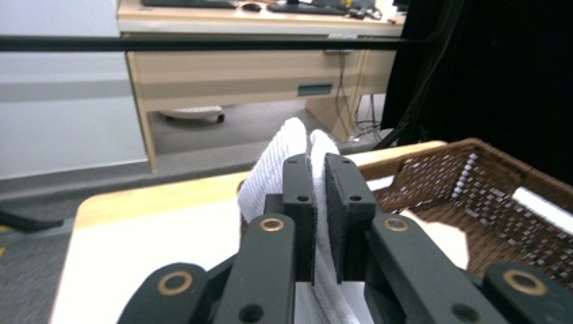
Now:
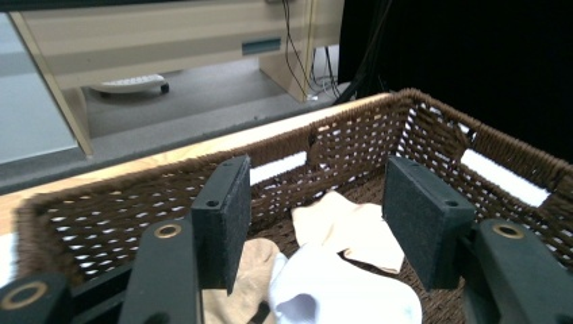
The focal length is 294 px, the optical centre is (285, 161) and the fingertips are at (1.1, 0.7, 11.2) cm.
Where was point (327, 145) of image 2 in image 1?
[408, 173]
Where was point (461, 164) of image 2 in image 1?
[513, 198]
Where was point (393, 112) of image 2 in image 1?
[458, 155]
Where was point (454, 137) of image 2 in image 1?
[509, 177]
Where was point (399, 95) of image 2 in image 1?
[464, 142]
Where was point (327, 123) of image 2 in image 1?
[413, 156]
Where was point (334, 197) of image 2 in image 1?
[407, 215]
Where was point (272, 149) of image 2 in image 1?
[375, 170]
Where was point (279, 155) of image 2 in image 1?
[378, 176]
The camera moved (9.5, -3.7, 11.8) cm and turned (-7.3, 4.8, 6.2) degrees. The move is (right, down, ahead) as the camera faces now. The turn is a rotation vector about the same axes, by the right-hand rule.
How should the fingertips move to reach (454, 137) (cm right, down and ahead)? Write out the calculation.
Match in image 1: (509, 177)
Lens distortion: small
Without the rotation = (509, 177) rotated by (7.3, -4.8, -6.2) degrees = (472, 118)
Shift in y = 118 - 137 = -19 px
Pixels from centre = 118 - 161 = -43 px
Depth = (focal length × move down - pixels from centre × move ahead) / shift = (294 × (-3.7) - (-43) × 11.8) / (-19) = (-1087.8 - (-507.4)) / (-19) = -580.4 / (-19) = 30.5 cm
Right of the camera ≈ 17.8 cm
Down from the camera ≈ -2.6 cm
From the fingertips = (right, down, depth) - fingertips = (17.8, -2.6, 30.5) - (1.1, 0.7, 11.2) = (16.7, -3.3, 19.3) cm
Between the fingers? no
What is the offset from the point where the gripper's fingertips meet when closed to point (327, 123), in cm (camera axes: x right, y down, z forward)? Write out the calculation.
Match in image 1: (413, 156)
Lens distortion: small
Without the rotation = (413, 156) rotated by (7.3, -4.8, -6.2) degrees = (383, 107)
Shift in x = 383 - 327 = 56 px
Pixels from centre = 383 - 285 = 98 px
Depth = (focal length × move right - pixels from centre × move ahead) / shift = (294 × 9.5 - 98 × 11.8) / 56 = (2793 - 1156.4) / 56 = 1636.6 / 56 = 29.2 cm
Right of the camera = (x - centre x) × depth / focal length = (327 - 285) × 29.2 / 294 = 4.2 cm
Down from the camera = (y - centre y) × depth / focal length = (123 - 161) × 29.2 / 294 = -3.8 cm
From the fingertips = (right, down, depth) - fingertips = (4.2, -3.8, 29.2) - (1.1, 0.7, 11.2) = (3.1, -4.5, 18.0) cm
Between the fingers? no
